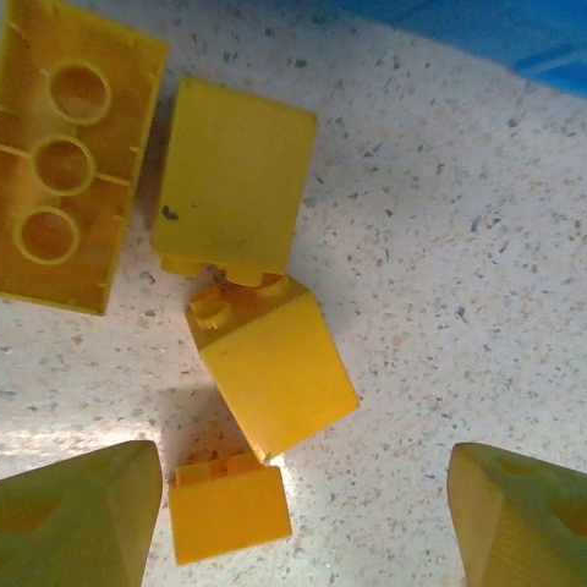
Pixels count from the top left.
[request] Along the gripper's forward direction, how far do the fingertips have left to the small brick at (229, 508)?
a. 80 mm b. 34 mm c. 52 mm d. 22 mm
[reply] d.
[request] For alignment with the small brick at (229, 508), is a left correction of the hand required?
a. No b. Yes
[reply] b.
